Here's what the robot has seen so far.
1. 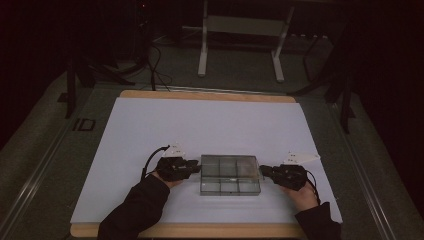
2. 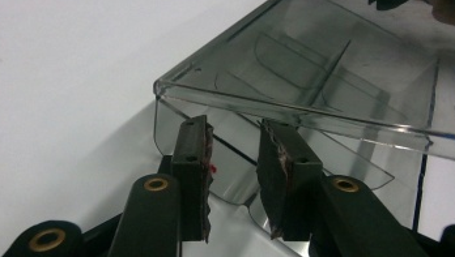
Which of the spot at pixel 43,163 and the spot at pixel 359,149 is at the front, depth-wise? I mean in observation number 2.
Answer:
spot at pixel 43,163
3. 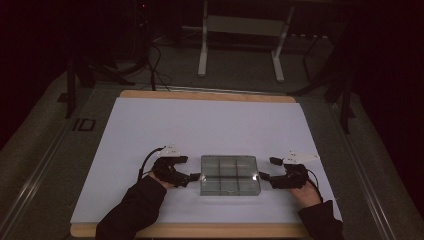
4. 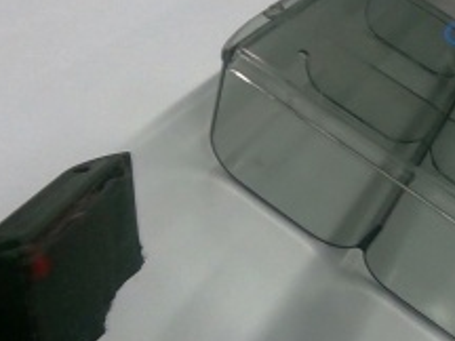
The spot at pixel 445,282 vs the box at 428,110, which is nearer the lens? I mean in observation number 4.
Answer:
spot at pixel 445,282
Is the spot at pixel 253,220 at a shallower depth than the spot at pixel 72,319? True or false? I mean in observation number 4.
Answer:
False.
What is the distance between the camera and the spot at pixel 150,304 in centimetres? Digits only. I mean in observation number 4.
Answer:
13.1
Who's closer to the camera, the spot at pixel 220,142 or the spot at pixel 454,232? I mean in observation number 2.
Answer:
spot at pixel 454,232
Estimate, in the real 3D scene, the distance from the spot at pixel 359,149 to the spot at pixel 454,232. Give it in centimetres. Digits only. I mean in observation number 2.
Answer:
14.4
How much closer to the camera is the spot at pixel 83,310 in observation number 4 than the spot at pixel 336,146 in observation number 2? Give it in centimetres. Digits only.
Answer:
11.9
